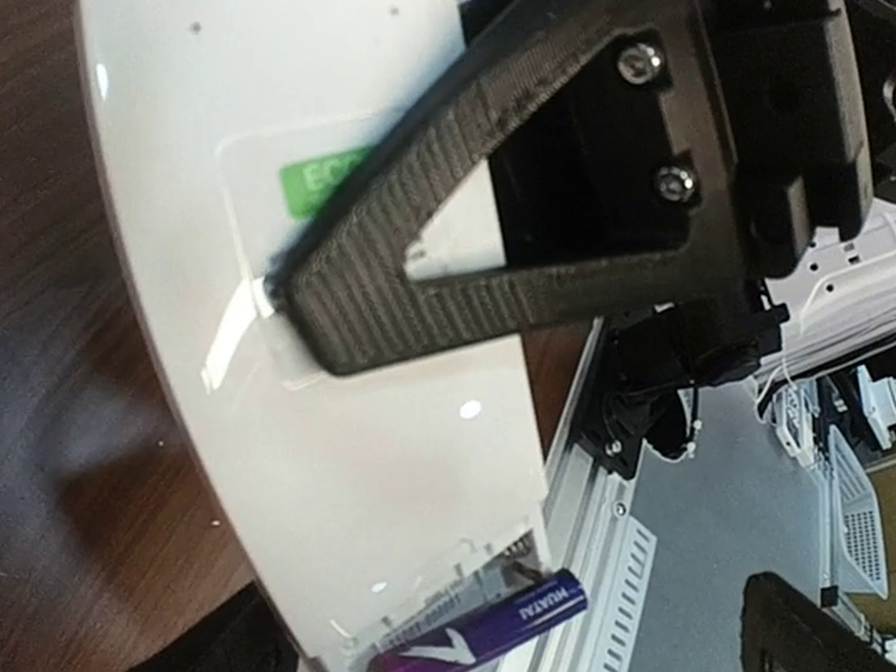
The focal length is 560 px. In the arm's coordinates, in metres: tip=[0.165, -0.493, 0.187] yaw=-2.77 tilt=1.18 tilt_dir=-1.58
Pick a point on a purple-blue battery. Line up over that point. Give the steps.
Purple-blue battery: pixel (469, 642)
Where the gripper would land: (494, 612)
Error right in the picture ≈ -0.003 m
Error up in the picture ≈ -0.006 m
Picture right, in the arm's axes = (cos(yaw), sin(yaw)) = (cos(-2.77), sin(-2.77)) = (-0.932, -0.363)
Picture up, in the arm's axes = (-sin(yaw), cos(yaw)) = (0.363, -0.932)
Move = error right · picture right + error up · picture up = -0.003 · (-0.932, -0.363) + (-0.006) · (0.363, -0.932) = (0.001, 0.007) m
Target = tip + move = (0.165, -0.493) + (0.001, 0.007) = (0.166, -0.486) m
Length of the move = √(0.001² + 0.007²) = 0.007 m
Lined up to begin with (within 0.02 m)? 0.007 < 0.02, so yes
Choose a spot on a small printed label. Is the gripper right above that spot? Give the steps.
Small printed label: pixel (309, 180)
Where the gripper would land: (494, 612)
Error right in the picture ≈ -0.062 m
Error up in the picture ≈ 0.039 m
Picture right, in the arm's axes = (cos(yaw), sin(yaw)) = (cos(-2.77), sin(-2.77)) = (-0.932, -0.363)
Picture up, in the arm's axes = (-sin(yaw), cos(yaw)) = (0.363, -0.932)
Move = error right · picture right + error up · picture up = -0.062 · (-0.932, -0.363) + 0.039 · (0.363, -0.932) = (0.072, -0.014) m
Target = tip + move = (0.165, -0.493) + (0.072, -0.014) = (0.237, -0.507) m
Length of the move = √(0.072² + (-0.014)²) = 0.073 m
Lined up (within 0.02 m)? 0.073 ≥ 0.02, so no
